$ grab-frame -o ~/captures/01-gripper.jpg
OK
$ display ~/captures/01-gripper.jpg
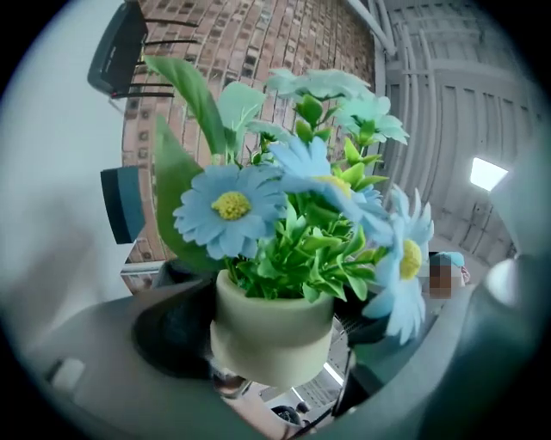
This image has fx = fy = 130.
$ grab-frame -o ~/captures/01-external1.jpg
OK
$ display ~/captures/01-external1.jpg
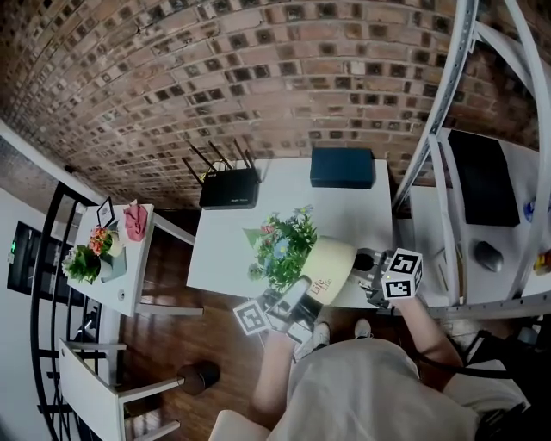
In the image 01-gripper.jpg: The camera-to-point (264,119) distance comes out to 19 inches.
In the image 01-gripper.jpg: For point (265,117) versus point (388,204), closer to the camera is point (265,117).
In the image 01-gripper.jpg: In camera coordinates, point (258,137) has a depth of 20 inches.
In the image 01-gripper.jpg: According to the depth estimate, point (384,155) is 50 inches from the camera.
